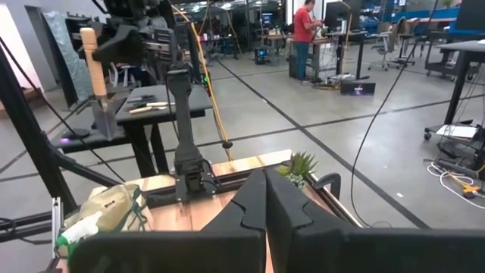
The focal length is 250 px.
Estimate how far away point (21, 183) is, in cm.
255.4
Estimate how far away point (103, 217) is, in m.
0.521
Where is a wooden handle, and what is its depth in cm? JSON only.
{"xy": [88, 34], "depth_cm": 33.9}
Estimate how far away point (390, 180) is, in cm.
216.3
